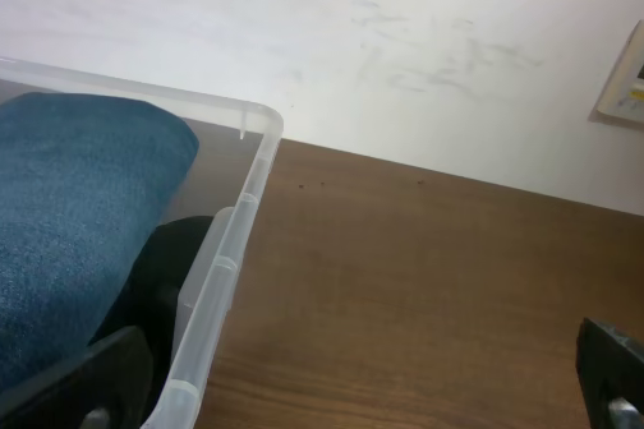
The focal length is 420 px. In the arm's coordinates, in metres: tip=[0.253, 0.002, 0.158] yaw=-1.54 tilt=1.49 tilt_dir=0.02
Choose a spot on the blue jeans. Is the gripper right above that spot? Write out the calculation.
Blue jeans: pixel (45, 212)
Going straight down, the gripper lands: below the image
Error right in the image ~ -0.126 m
Error up in the image ~ 0.087 m
Image right, in the arm's axes = (cos(yaw), sin(yaw)) = (cos(-1.54), sin(-1.54)) = (0.031, -1.000)
Image up, in the arm's axes = (-sin(yaw), cos(yaw)) = (1.000, 0.031)
Move = error right * image right + error up * image up = -0.126 * (0.031, -1.000) + 0.087 * (1.000, 0.031) = (0.083, 0.129) m
New position = tip + move = (0.253, 0.002) + (0.083, 0.129) = (0.336, 0.131) m
Distance to move = sqrt(0.083**2 + 0.129**2) = 0.153 m
Lined up (within 0.02 m)? 0.153 >= 0.02, so no
